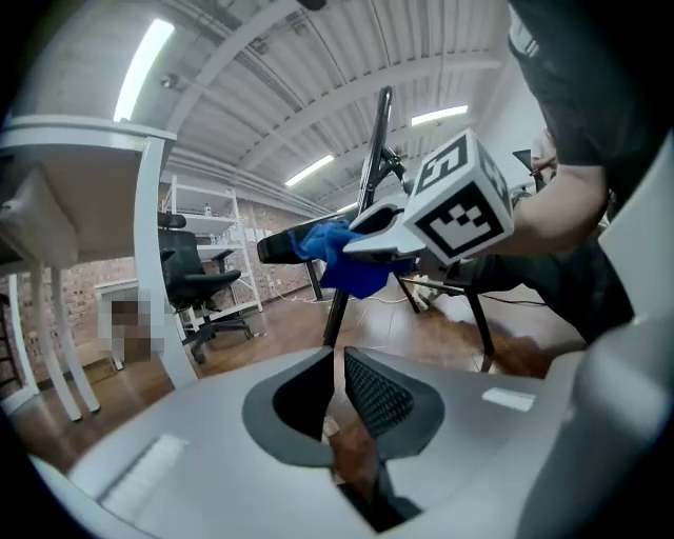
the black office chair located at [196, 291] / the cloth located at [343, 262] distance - 43.8 inches
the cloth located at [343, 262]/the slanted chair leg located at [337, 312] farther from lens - the slanted chair leg
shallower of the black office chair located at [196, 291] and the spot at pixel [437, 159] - the spot at pixel [437, 159]
